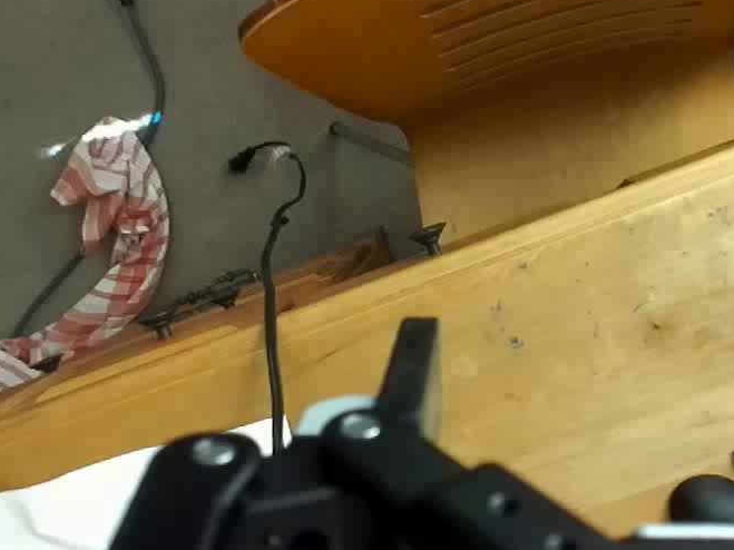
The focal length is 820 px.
Is the separation between the chair at (584, 88) and the camera under 120cm? (yes/no)
Yes
Is the camera more than 30cm away from the tabletop at (628, 305)? (yes/no)
Yes
Tell me how far it is between the tabletop at (628, 305) and the chair at (584, 88). Answer in a sentence.
That's roughly 40.1cm.
the depth at pixel (254, 269)? Tell me briefly.
About 137.9cm from the camera.
which of pixel (139, 32) and pixel (499, 331) does the camera see from farther away
Answer in a sentence.
Pixel (139, 32) is more distant.
Check if pixel (710, 255) is closer to camera than pixel (201, 51). (yes/no)
Yes
